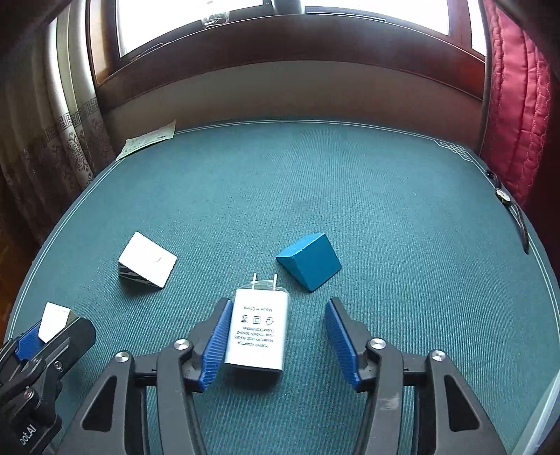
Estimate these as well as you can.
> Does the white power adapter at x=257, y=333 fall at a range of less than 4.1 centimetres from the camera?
No
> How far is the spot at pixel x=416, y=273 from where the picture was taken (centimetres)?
Approx. 13.5 centimetres
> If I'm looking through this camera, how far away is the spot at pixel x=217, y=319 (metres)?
Approx. 0.095 metres
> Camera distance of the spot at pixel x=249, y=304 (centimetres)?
Approx. 11.0 centimetres
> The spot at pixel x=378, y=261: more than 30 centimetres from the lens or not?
No
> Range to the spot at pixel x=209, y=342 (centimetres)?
Approx. 7.9 centimetres
